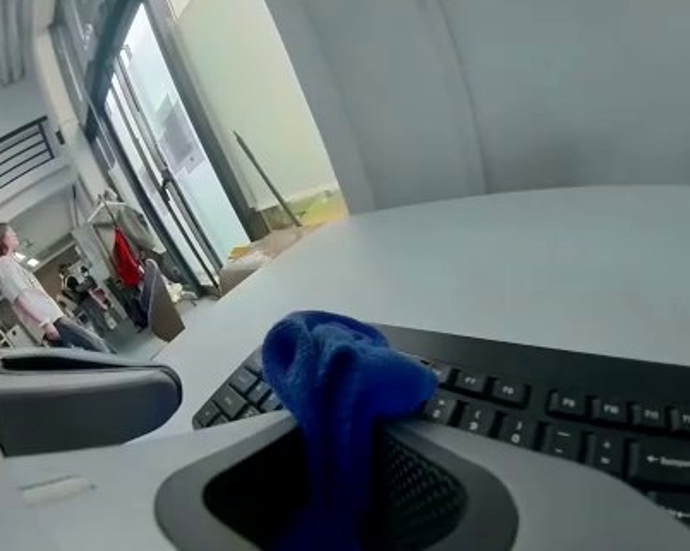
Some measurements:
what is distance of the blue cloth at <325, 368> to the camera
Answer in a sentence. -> The blue cloth at <325, 368> appears at a camera distance of 9.1 cm.
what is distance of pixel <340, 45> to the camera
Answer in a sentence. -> Pixel <340, 45> appears at a camera distance of 49.2 cm.
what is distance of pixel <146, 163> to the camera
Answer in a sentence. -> Pixel <146, 163> appears at a camera distance of 181.5 cm.
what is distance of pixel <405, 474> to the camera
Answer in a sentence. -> Pixel <405, 474> appears at a camera distance of 7.2 cm.
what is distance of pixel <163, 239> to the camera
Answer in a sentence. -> Pixel <163, 239> appears at a camera distance of 242.4 cm.
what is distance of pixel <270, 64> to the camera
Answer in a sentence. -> Pixel <270, 64> appears at a camera distance of 92.6 cm.
